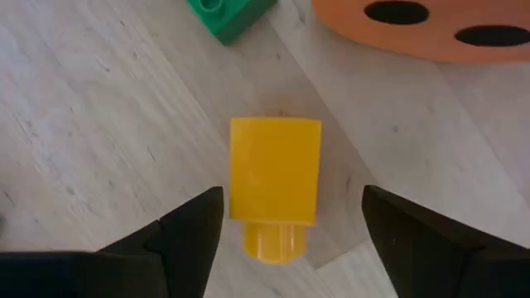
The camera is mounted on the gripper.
Input: How far should the jaws open to grab the small yellow brick? In metres, please.
Output: 0.032 m, roughly.
Input: Along its longest axis, how long is the small yellow brick? In metres, please.
Output: It measures roughly 0.056 m.
